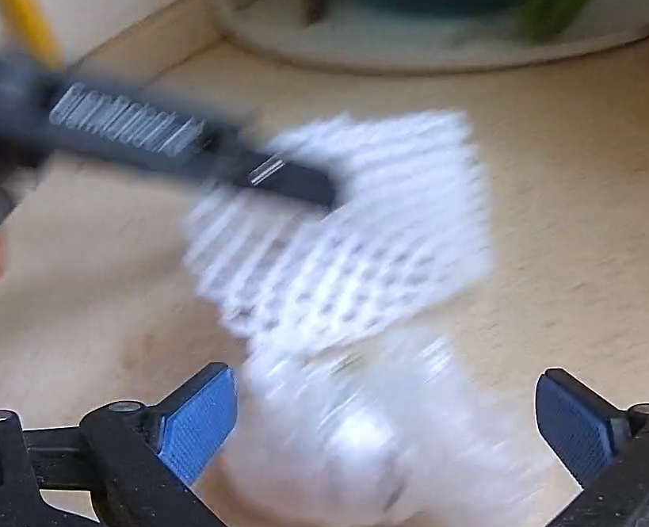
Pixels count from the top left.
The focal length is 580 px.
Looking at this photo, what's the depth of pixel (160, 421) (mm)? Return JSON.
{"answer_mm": 97}

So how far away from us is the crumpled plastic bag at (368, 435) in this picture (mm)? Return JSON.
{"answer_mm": 142}

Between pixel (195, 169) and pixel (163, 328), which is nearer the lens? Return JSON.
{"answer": "pixel (195, 169)"}

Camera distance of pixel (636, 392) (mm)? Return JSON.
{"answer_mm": 188}

